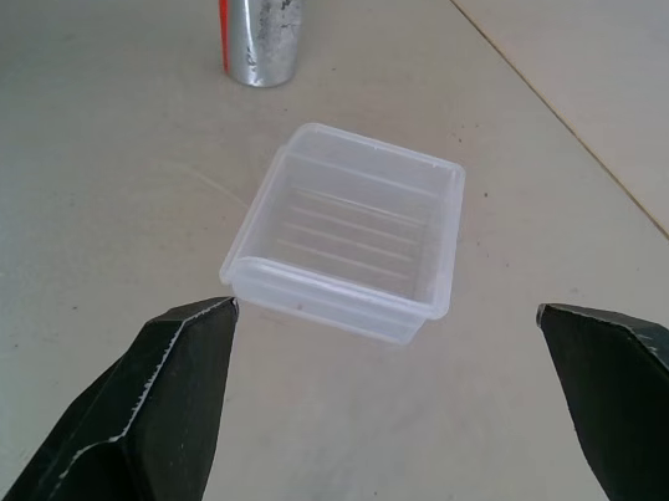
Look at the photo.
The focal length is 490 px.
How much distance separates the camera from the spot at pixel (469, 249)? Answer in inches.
Maybe 11.5 in.

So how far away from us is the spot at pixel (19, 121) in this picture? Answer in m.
Roughly 0.305 m from the viewpoint.

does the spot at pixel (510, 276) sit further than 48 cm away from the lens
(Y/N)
N.

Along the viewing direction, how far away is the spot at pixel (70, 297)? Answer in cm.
Its depth is about 24.4 cm.

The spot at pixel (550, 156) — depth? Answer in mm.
It's roughly 359 mm from the lens.

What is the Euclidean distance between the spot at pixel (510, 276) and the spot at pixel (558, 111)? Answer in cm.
It's about 18.7 cm.

